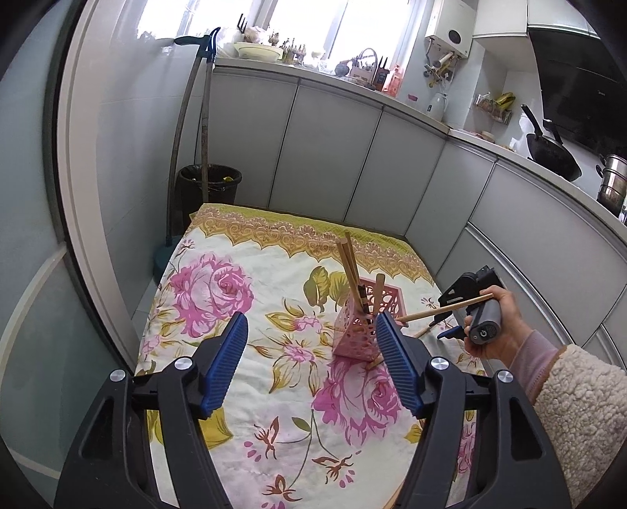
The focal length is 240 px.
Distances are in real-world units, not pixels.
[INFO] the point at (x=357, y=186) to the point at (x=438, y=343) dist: 0.932m
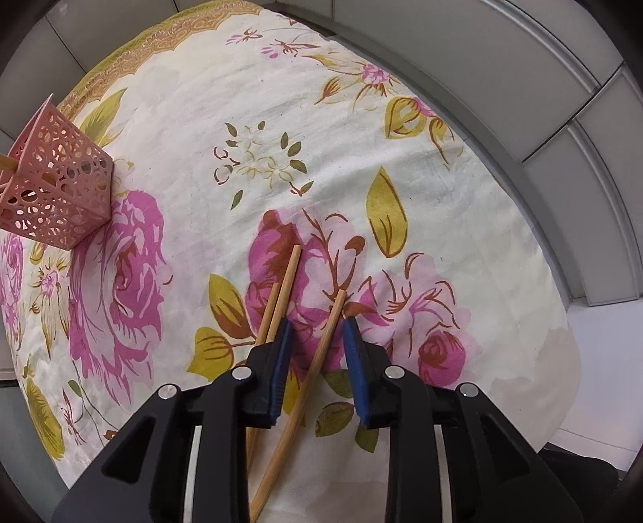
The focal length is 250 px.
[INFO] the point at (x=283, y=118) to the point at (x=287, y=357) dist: 0.153m
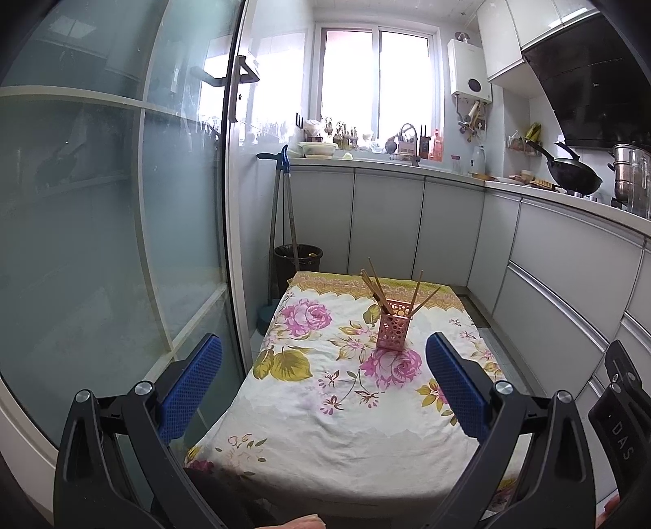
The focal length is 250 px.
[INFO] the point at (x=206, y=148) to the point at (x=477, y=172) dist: 1.884m
